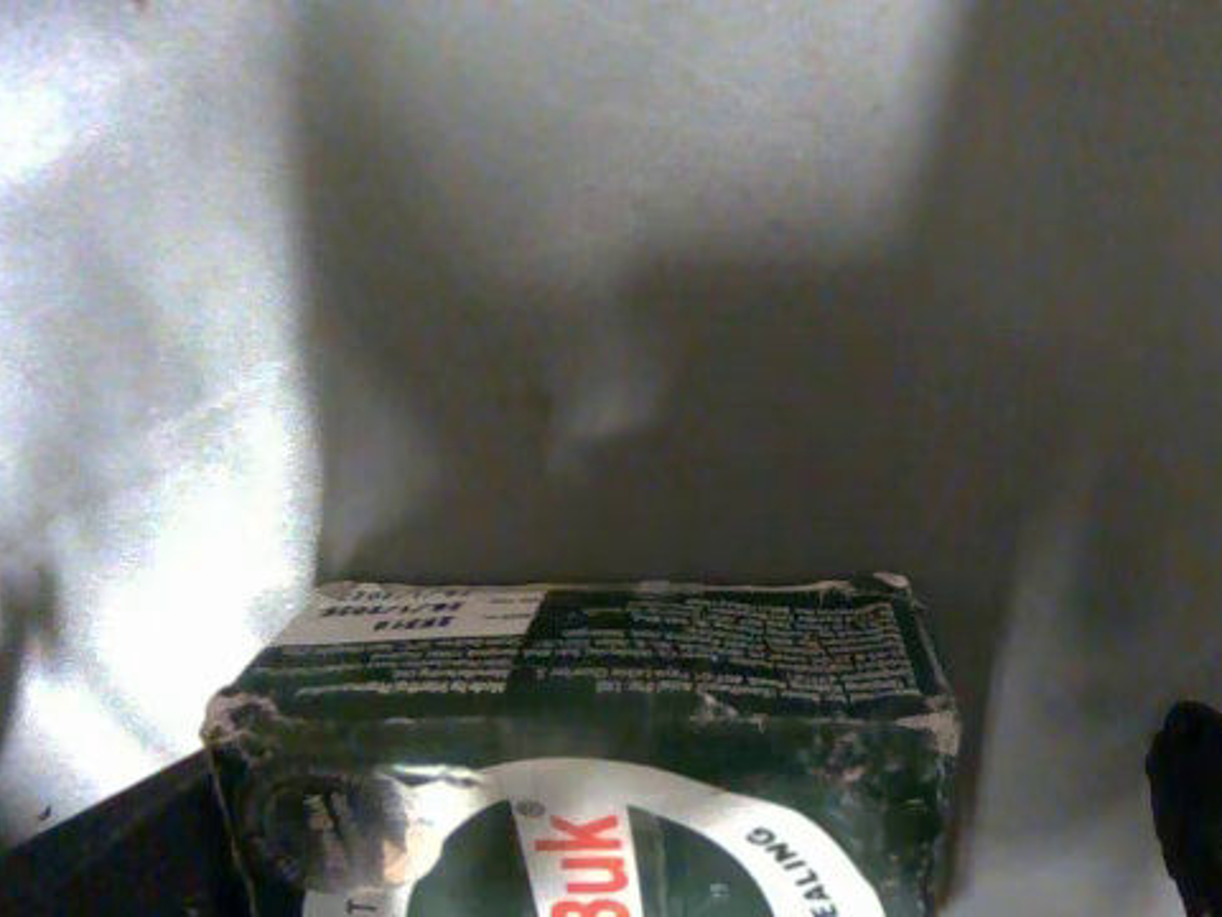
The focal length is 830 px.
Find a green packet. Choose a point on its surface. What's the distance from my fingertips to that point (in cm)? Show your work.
Where the fingertips would meet: at (728, 751), depth: about 9.5 cm
Green packet: at (647, 750), depth: about 6.5 cm
Forward = object depth - fingertip depth = 6.5 - 9.5 = -3.0 cm
Right of the fingertips: about -0.6 cm
Down from the fingertips: about -1.1 cm
Distance = sqrt(forward^2 + right^2 + down^2) = sqrt((-3.0)^2 + (-0.6)^2 + (-1.1)^2) = 3.3 cm
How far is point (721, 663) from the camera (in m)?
0.071
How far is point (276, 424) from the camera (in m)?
0.080
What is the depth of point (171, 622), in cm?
8.8
